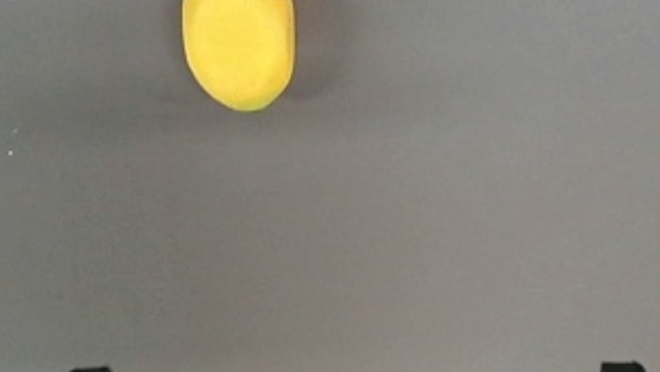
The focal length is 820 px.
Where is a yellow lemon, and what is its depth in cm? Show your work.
Location: (234, 3)
Edge pixels: (183, 28), (293, 28)
Size in pixels = 293 - 183 = 110 px
Actual size ≈ 5.8 cm
Depth = focal length · actual size / size in pixels = 820 · 5.8 / 110 = 43.2 cm
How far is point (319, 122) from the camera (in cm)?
50.4
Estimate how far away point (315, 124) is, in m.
0.504
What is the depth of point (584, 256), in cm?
53.5
